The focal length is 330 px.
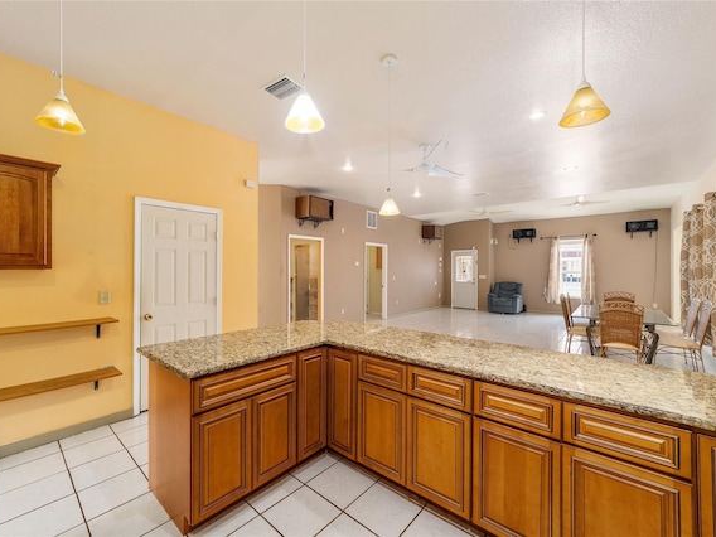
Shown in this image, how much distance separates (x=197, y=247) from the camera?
340cm

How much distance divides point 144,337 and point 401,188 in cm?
475

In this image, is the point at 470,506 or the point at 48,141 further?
the point at 48,141

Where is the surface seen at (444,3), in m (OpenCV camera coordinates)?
(0.49, -1.53, 1.90)

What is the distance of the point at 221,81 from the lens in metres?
2.64

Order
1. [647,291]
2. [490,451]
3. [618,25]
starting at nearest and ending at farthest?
1. [490,451]
2. [618,25]
3. [647,291]

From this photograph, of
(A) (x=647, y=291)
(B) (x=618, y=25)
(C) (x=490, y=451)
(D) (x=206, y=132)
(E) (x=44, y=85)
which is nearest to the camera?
(C) (x=490, y=451)

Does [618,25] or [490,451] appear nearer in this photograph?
[490,451]

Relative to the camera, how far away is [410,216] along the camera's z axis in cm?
955

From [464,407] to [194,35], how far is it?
2.83m

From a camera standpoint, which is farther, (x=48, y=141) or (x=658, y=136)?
(x=658, y=136)

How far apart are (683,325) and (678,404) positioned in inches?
204

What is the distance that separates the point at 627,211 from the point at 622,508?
32.7ft

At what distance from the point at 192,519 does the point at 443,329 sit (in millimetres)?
6298

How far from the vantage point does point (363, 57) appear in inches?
92.8

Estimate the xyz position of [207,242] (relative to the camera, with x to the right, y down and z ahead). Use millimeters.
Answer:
(-1634, -279, 3478)

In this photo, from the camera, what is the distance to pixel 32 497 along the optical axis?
191 cm

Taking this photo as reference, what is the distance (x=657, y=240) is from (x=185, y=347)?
35.9 feet

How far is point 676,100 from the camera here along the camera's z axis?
2991mm

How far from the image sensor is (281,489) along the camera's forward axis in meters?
2.04

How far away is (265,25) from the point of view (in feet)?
6.73

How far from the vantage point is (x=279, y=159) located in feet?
15.0

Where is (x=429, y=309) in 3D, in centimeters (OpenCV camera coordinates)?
(226, 132, 1056)
